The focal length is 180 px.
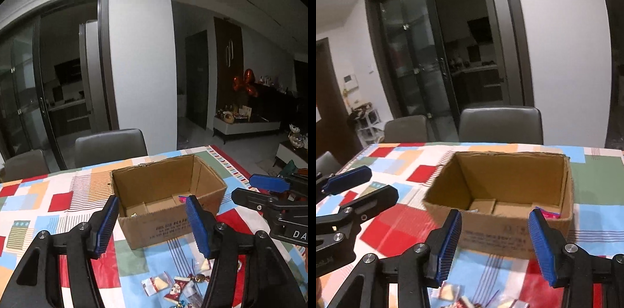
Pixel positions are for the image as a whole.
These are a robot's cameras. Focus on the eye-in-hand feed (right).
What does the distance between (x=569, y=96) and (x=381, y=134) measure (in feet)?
6.414

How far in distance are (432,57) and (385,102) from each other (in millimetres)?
796

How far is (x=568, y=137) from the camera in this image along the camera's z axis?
128.6 cm

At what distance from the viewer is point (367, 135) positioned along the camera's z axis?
6.676 feet

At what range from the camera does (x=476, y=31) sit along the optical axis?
2.923 m

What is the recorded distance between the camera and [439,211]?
272mm

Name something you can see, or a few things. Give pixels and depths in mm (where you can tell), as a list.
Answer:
- open cardboard box (492,230): 249 mm
- pink packet (547,214)

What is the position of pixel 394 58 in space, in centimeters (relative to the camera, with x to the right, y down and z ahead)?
(-84.5, -103.3, 164.7)

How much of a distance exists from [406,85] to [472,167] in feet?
5.781

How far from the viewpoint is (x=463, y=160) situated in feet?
1.280

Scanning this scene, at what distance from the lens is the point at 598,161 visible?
454mm

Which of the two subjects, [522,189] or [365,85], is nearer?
[522,189]

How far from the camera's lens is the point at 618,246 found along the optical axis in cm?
23.2

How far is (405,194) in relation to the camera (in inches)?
21.91

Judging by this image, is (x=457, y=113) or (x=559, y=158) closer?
(x=559, y=158)

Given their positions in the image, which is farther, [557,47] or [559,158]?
[557,47]

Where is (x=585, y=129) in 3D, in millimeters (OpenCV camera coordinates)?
(883, -202, 1185)

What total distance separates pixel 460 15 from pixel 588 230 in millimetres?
3821
